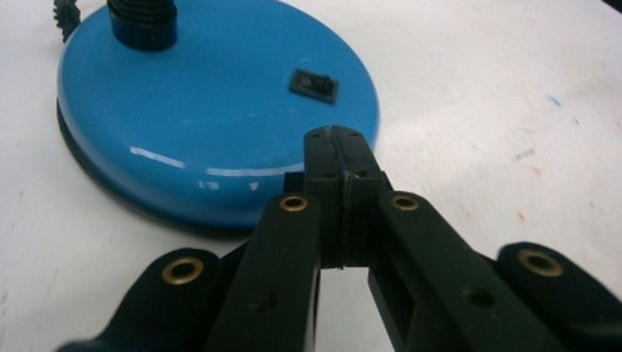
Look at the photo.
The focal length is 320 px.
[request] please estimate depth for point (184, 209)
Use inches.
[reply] roughly 4.5 in
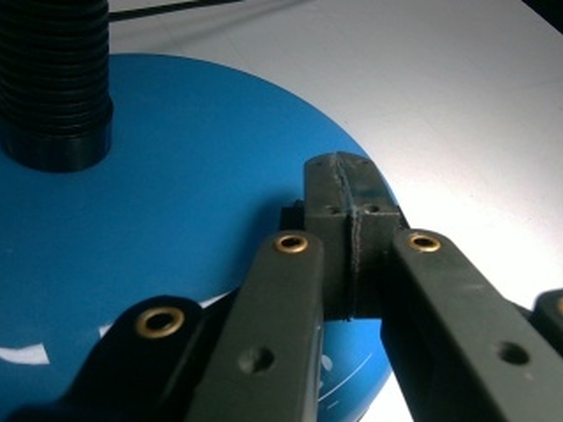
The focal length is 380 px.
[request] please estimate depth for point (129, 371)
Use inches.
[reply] roughly 2.1 in
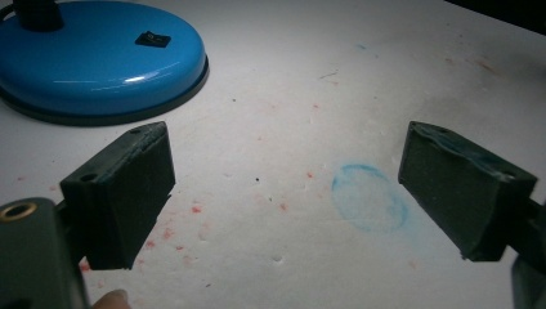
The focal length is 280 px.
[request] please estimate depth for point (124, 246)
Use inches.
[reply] roughly 2.6 in
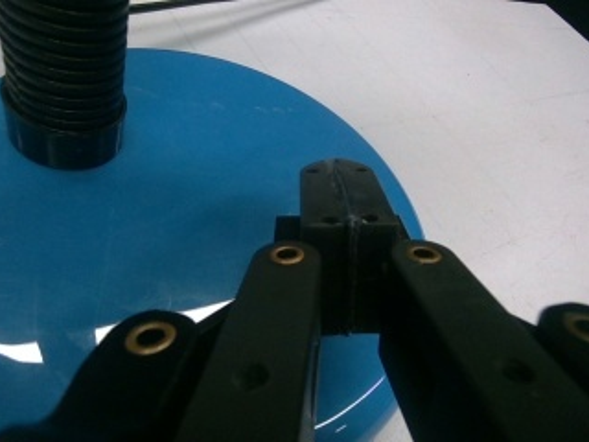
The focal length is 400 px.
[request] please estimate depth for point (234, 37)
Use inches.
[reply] roughly 7.9 in
